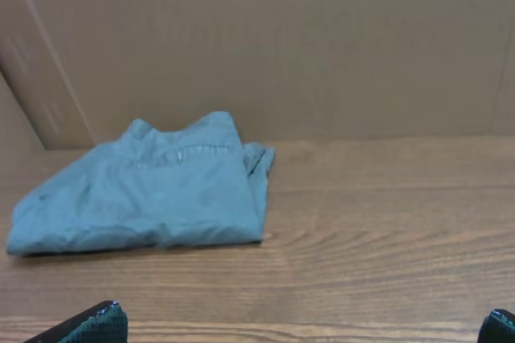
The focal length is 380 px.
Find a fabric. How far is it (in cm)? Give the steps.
Pixel: (164, 189)
Endpoints: (37, 187), (266, 176)
Apparent span = sqrt((266 - 37)**2 + (187 - 176)**2) = 229 px
Actual span ~ 27.6 cm
Distance from the camera = focal length * actual span / apparent span = 380 * 27.6 / 229 = 45.8 cm
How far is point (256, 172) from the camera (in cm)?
50.3
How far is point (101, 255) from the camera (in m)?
0.393
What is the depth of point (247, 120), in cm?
60.2
